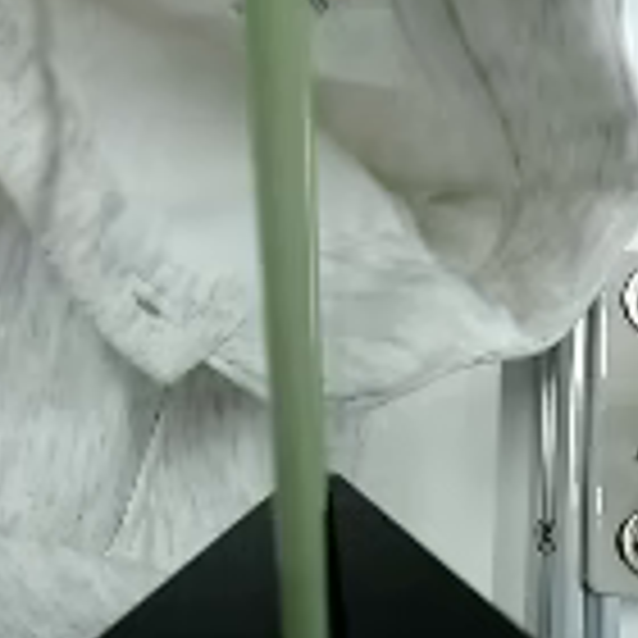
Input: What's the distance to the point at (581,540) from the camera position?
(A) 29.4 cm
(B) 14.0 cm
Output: (A)
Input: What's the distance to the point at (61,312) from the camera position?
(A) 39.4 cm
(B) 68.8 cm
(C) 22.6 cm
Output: (C)
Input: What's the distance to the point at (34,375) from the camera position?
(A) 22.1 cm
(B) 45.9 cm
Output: (A)
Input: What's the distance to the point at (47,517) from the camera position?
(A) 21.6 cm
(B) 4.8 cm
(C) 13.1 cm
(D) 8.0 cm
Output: (A)
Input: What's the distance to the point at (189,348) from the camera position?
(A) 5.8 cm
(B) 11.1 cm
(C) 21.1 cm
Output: (C)
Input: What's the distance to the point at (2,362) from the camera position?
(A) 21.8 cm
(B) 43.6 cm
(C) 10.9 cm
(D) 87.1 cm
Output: (A)
